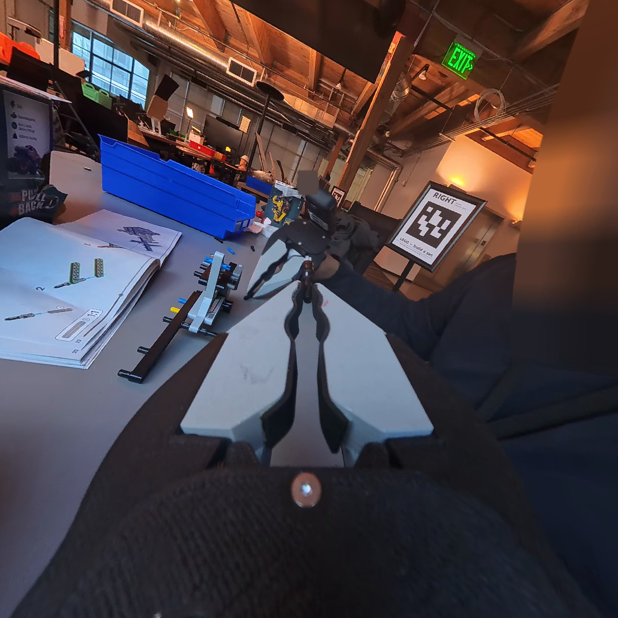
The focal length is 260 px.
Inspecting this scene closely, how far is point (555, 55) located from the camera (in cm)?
298.5

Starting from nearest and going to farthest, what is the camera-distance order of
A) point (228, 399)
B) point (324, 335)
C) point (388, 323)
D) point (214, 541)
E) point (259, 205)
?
point (214, 541) < point (228, 399) < point (324, 335) < point (388, 323) < point (259, 205)

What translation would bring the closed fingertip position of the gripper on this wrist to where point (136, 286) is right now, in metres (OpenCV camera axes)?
(-0.179, -0.009, 0.117)

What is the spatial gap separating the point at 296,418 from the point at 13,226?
0.331m

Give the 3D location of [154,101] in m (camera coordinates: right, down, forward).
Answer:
(-1.654, -2.211, 2.768)

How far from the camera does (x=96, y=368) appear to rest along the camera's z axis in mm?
185

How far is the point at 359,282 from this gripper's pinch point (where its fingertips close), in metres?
0.348

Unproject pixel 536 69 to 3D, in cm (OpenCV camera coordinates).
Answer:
(270.9, -286.3, 309.4)

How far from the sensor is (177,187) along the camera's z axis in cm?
53.5

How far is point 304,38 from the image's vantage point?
9.691 feet

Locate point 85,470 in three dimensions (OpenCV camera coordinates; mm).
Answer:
(-114, 82, 133)

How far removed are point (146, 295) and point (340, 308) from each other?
10.20 inches

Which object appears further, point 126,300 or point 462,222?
point 462,222

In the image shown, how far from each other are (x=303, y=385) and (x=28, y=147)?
37.9 cm

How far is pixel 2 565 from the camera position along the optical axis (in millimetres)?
98

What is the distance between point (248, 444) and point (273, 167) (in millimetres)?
4281

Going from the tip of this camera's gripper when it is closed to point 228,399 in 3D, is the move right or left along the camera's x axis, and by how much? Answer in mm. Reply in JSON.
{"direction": "left", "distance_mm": 22}

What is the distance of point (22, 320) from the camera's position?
19.1 cm

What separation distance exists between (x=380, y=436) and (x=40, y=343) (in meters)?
0.236

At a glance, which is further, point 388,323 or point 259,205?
point 259,205

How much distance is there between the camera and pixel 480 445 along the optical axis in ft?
0.199

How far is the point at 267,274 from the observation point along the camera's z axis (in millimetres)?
407

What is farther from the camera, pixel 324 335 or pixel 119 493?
pixel 324 335

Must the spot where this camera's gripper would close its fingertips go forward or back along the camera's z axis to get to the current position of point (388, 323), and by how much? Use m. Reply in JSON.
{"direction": "forward", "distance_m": 0.319}

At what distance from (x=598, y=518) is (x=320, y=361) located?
0.834 feet

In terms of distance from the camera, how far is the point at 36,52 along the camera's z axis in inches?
139.48

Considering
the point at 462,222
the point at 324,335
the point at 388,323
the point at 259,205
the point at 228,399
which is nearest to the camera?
the point at 228,399
